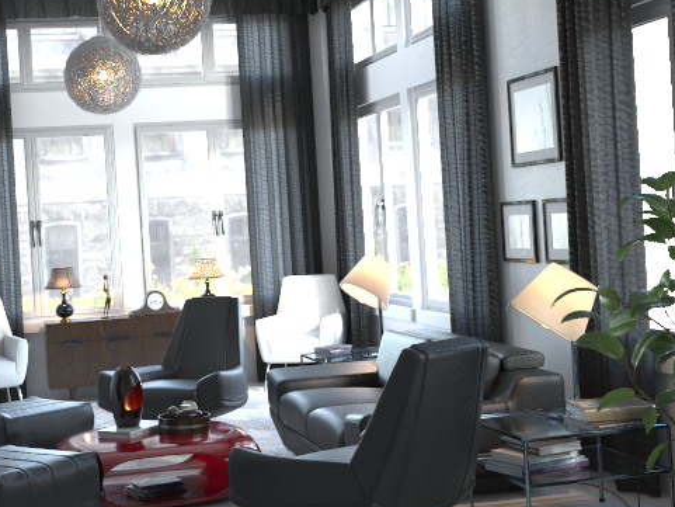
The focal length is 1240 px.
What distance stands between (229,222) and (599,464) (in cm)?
540

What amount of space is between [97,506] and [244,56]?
5403mm

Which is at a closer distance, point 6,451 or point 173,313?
point 6,451

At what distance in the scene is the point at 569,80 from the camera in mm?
5805

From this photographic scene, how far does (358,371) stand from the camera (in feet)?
22.4

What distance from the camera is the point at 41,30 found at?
944cm

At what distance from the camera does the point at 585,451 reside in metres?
5.15

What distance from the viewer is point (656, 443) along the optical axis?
17.4 ft

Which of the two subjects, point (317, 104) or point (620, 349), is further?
point (317, 104)

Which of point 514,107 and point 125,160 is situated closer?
point 514,107

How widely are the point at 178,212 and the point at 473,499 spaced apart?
4886 millimetres

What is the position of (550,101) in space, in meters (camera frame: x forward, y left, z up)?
(6.20, -1.05, 0.75)

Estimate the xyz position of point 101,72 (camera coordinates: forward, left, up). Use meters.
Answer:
(8.06, 1.54, 1.19)

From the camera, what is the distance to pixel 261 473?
172 inches

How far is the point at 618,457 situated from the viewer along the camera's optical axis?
5007 millimetres

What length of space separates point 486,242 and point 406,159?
161 centimetres

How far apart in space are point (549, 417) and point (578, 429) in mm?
291

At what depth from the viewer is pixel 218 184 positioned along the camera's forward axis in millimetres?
9798

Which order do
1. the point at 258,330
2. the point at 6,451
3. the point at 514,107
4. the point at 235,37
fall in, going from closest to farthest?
the point at 6,451
the point at 514,107
the point at 258,330
the point at 235,37

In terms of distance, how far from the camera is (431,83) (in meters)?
7.98

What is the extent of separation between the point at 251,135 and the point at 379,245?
1.38 metres

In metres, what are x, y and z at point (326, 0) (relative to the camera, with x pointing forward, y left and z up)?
(9.41, 0.09, 1.92)

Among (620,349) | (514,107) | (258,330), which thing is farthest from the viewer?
(258,330)
